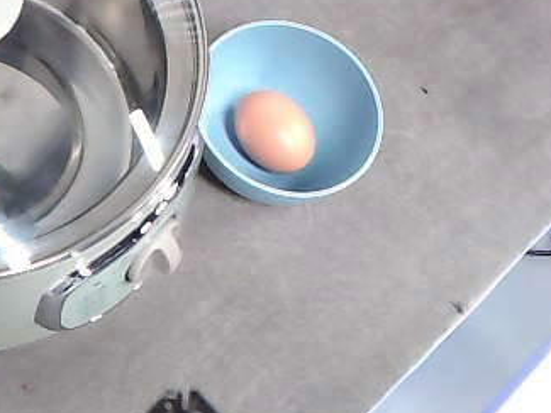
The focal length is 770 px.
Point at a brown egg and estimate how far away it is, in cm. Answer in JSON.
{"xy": [277, 134], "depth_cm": 48.2}
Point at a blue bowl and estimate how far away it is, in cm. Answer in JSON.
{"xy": [280, 56], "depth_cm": 49.4}
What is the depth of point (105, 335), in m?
0.456
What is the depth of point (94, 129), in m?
0.454
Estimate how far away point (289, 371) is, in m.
0.468
